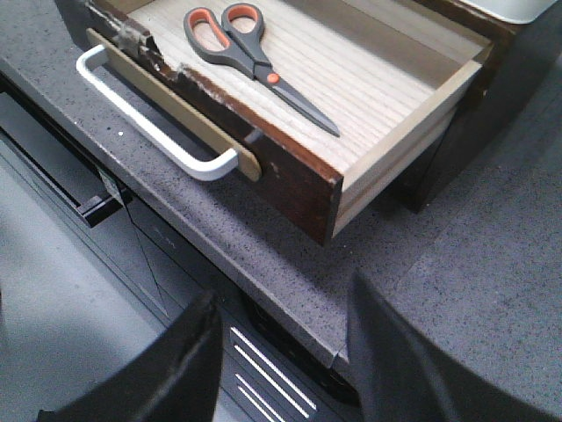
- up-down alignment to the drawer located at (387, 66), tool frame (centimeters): up: 4.7
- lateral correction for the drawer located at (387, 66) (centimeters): right: 9.2
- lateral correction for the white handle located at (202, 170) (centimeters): left: 5.3
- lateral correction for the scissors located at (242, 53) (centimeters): left: 3.6
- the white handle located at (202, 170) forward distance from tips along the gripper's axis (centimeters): 17.1
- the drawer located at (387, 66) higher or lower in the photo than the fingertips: higher
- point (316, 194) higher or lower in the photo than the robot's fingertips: higher
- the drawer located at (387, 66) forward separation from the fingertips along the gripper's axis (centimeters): 30.6
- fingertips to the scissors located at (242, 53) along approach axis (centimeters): 30.4
